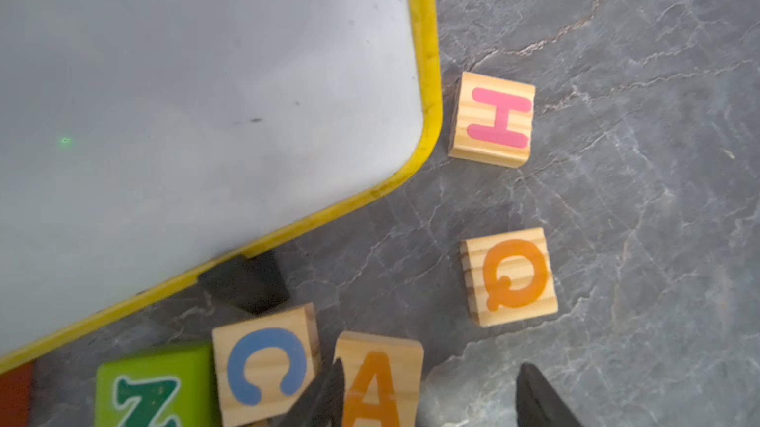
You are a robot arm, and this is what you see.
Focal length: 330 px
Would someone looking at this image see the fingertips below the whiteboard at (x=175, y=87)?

Yes.

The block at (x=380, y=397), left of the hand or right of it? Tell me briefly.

Measured against the claw, the block at (x=380, y=397) lies left.

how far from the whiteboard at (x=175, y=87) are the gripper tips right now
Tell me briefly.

The whiteboard at (x=175, y=87) lies roughly 9.1 centimetres from the fingertips.

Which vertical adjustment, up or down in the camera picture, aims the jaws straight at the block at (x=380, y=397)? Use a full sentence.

Seen from the hand camera, aiming at the block at (x=380, y=397) calls for a shift down.

